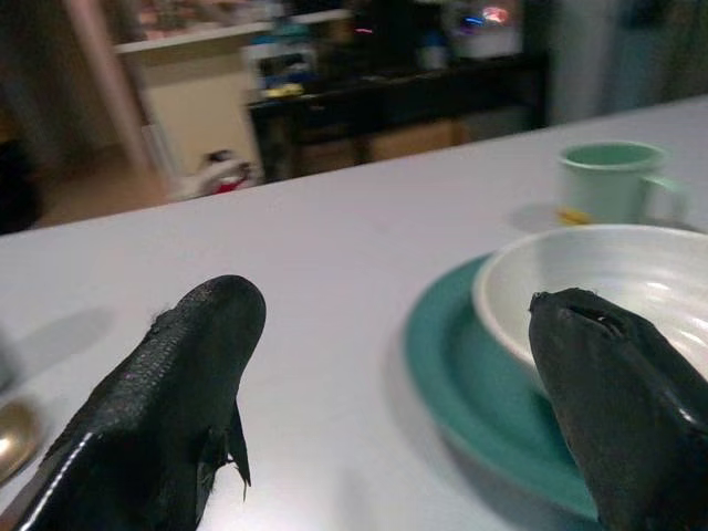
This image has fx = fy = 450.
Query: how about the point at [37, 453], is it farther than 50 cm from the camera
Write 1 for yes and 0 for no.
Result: 0
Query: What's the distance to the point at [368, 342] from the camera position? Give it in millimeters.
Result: That's 322 mm.
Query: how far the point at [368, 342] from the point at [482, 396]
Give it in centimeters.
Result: That's roughly 9.9 cm.
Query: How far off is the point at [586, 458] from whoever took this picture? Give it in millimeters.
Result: The depth is 79 mm.
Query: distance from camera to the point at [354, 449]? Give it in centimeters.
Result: 24.4 cm, roughly.
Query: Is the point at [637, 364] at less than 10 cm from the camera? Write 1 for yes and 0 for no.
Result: 1
